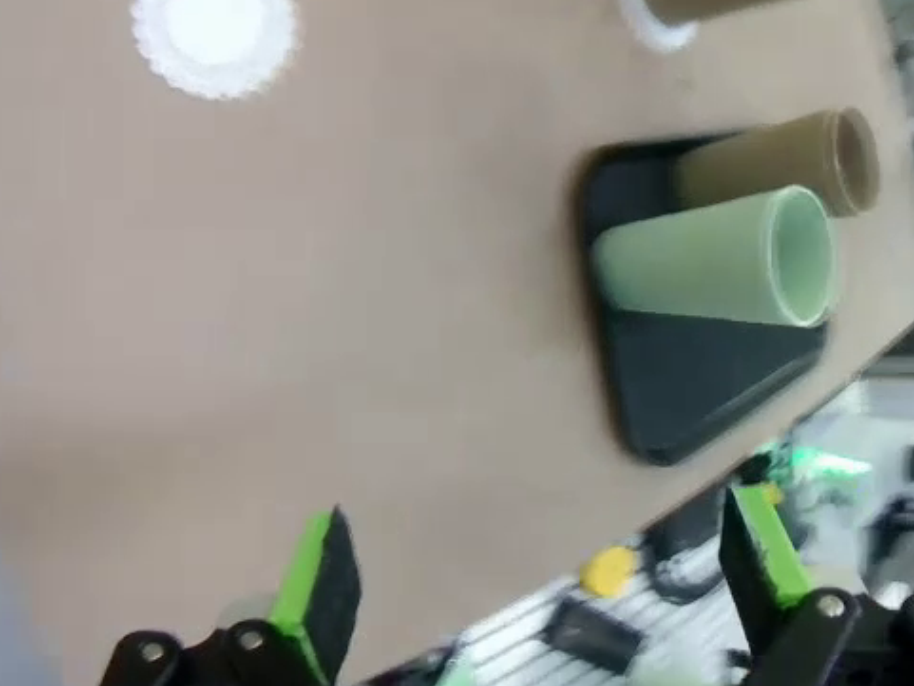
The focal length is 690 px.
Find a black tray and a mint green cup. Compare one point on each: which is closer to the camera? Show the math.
Black tray: at (671, 375), depth ≈ 55.5 cm
Mint green cup: at (707, 263), depth ≈ 41.9 cm
Comparison: 41.9 < 55.5
Closer: mint green cup
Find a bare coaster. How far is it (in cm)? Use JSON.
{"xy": [215, 18], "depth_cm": 35.1}
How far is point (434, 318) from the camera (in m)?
0.43
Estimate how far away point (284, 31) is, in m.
0.38
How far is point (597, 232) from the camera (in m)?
0.52
